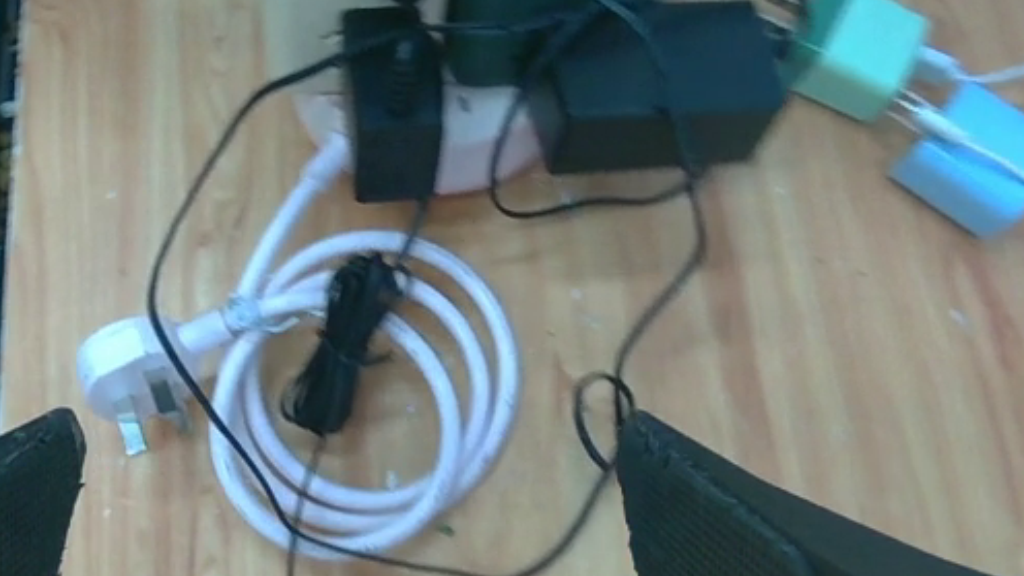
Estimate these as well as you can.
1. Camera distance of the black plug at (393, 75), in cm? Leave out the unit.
25
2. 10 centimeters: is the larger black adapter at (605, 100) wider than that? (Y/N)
N
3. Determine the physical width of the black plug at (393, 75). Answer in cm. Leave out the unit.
3
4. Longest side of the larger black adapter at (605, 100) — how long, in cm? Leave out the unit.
8
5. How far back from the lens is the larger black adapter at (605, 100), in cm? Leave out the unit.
26
